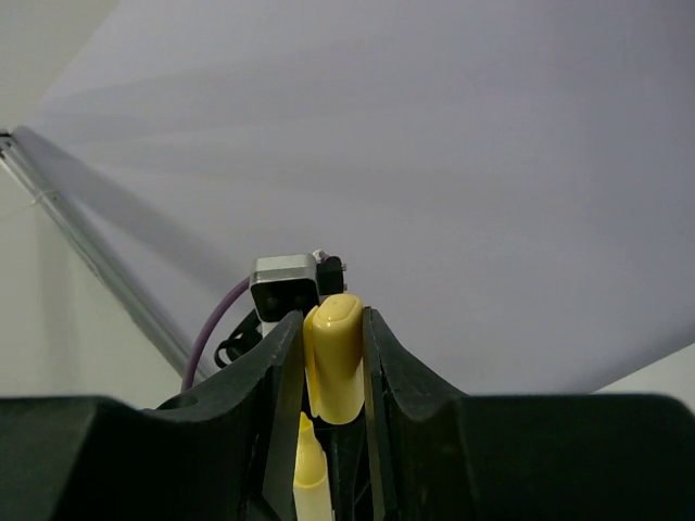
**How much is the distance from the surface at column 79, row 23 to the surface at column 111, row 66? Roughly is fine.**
That's roughly 8 centimetres.

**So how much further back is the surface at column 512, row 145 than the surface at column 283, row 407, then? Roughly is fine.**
Around 49 centimetres, I think.

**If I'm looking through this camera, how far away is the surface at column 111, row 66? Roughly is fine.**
Somewhere near 66 centimetres.

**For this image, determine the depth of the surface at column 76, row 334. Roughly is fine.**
Around 81 centimetres.

